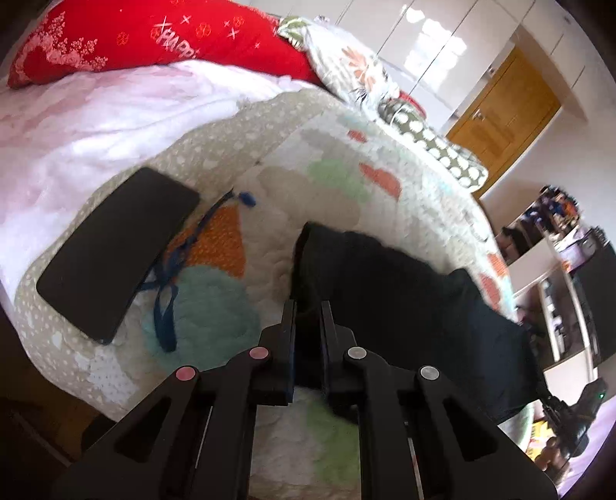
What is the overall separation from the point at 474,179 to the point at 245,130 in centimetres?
73.7

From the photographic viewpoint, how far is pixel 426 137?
607 mm

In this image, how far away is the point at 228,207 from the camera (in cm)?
21.5

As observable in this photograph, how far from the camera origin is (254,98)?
0.379 m

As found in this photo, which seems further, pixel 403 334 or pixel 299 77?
pixel 299 77

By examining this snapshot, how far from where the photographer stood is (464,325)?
240mm

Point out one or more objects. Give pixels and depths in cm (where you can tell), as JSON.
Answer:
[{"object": "black phone", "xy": [119, 249], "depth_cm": 13.6}, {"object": "blue cord", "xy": [168, 274]}, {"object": "quilt", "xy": [216, 307], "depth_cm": 15.5}]

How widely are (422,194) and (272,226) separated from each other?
0.361 m

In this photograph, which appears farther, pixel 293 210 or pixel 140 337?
pixel 293 210

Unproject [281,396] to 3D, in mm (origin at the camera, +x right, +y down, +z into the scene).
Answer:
(-7, 46, 65)

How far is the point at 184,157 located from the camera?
22.6 cm

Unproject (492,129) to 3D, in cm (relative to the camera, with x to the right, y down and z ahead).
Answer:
(227.9, -149.0, 192.0)

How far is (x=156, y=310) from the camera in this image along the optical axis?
0.439ft

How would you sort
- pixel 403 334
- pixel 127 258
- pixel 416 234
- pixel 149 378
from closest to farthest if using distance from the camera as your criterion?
pixel 149 378, pixel 127 258, pixel 403 334, pixel 416 234

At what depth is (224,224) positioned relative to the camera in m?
0.203

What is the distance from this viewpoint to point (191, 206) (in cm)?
19.5

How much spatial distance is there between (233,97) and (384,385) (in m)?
0.466

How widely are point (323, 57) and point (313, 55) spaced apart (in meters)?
0.031
